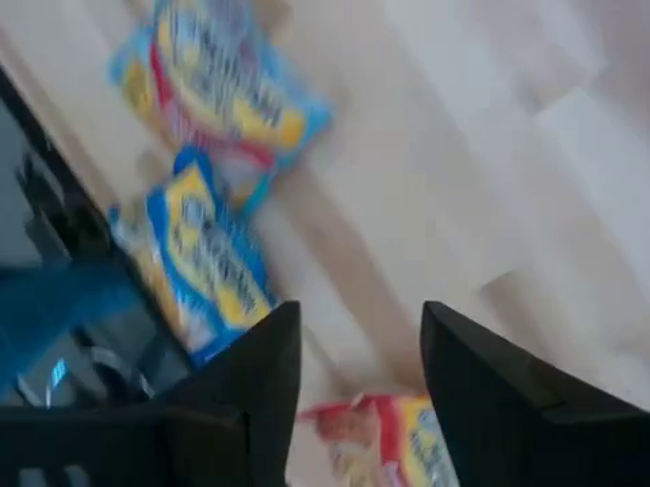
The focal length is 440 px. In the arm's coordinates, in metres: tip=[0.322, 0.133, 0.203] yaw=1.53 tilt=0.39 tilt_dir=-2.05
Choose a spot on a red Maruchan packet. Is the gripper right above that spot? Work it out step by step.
Red Maruchan packet: at (369, 444)
Spot straight below the gripper: (444, 216)
Offset right in the image ≈ -0.043 m
Offset up in the image ≈ -0.170 m
Image right, in the arm's axes = (cos(yaw), sin(yaw)) = (cos(1.53), sin(1.53)) = (0.041, 0.999)
Image up, in the arm's axes = (-sin(yaw), cos(yaw)) = (-0.999, 0.041)
Move = offset right × image right + offset up × image up = -0.043 × (0.041, 0.999) + (-0.170) × (-0.999, 0.041) = (0.168, -0.050) m
Goal = tip + move = (0.322, 0.133) + (0.168, -0.050) = (0.490, 0.083) m
Length of the move = √(0.168² + (-0.050)²) = 0.175 m
Lined up (within 0.02 m)? 0.175 ≥ 0.02, so no
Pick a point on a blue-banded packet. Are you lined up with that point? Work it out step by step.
Blue-banded packet: at (188, 244)
Spot straight below the gripper: (444, 216)
Offset right in the image ≈ -0.163 m
Offset up in the image ≈ -0.019 m
Image right, in the arm's axes = (cos(yaw), sin(yaw)) = (cos(1.53), sin(1.53)) = (0.041, 0.999)
Image up, in the arm's axes = (-sin(yaw), cos(yaw)) = (-0.999, 0.041)
Move = offset right × image right + offset up × image up = -0.163 × (0.041, 0.999) + (-0.019) × (-0.999, 0.041) = (0.012, -0.164) m
Goal = tip + move = (0.322, 0.133) + (0.012, -0.164) = (0.334, -0.031) m
Length of the move = √(0.012² + (-0.164)²) = 0.164 m
Lined up (within 0.02 m)? 0.164 ≥ 0.02, so no
